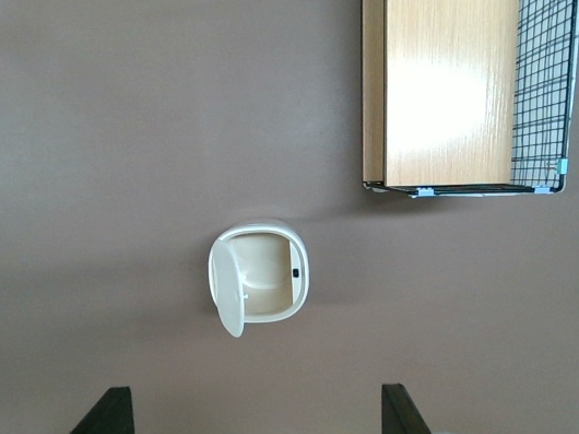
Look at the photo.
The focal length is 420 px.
Q: I'd like to know which is nearer the camera: the trash can or the spot at pixel column 564, row 75.
A: The spot at pixel column 564, row 75
Q: How far away does the spot at pixel column 4, row 36 sit from the point where this was shot?
A: 65.5 centimetres
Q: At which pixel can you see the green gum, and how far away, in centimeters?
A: I'd need a view that shows the green gum, and this one doesn't.
